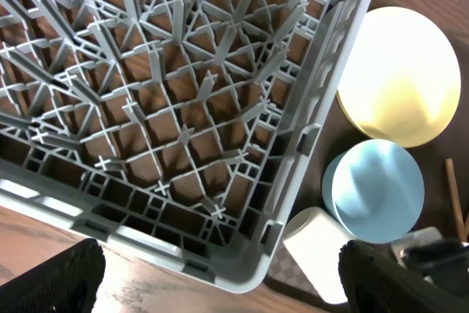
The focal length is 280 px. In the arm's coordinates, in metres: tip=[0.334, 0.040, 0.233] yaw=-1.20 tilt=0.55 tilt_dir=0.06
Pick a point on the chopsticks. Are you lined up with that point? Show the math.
Chopsticks: pixel (455, 196)
Spot straight below the gripper: (179, 199)
Offset right in the picture ≈ 0.377 m
Offset up in the picture ≈ 0.001 m
Picture right, in the arm's axes = (cos(yaw), sin(yaw)) = (cos(-1.20), sin(-1.20)) = (0.362, -0.932)
Picture up, in the arm's axes = (-sin(yaw), cos(yaw)) = (0.932, 0.362)
Move = offset right × picture right + offset up × picture up = 0.377 × (0.362, -0.932) + 0.001 × (0.932, 0.362) = (0.137, -0.351) m
New position = tip + move = (0.334, 0.040) + (0.137, -0.351) = (0.471, -0.311) m
Length of the move = √(0.137² + (-0.351)²) = 0.377 m
Lined up (within 0.02 m)? 0.377 ≥ 0.02, so no
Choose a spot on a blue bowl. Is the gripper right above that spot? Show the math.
Blue bowl: pixel (377, 188)
Spot straight below the gripper: (179, 199)
Offset right in the picture ≈ 0.257 m
Offset up in the picture ≈ 0.013 m
Picture right, in the arm's axes = (cos(yaw), sin(yaw)) = (cos(-1.20), sin(-1.20)) = (0.362, -0.932)
Picture up, in the arm's axes = (-sin(yaw), cos(yaw)) = (0.932, 0.362)
Move = offset right × picture right + offset up × picture up = 0.257 × (0.362, -0.932) + 0.013 × (0.932, 0.362) = (0.105, -0.235) m
New position = tip + move = (0.334, 0.040) + (0.105, -0.235) = (0.439, -0.195) m
Length of the move = √(0.105² + (-0.235)²) = 0.257 m
Lined up (within 0.02 m)? 0.257 ≥ 0.02, so no
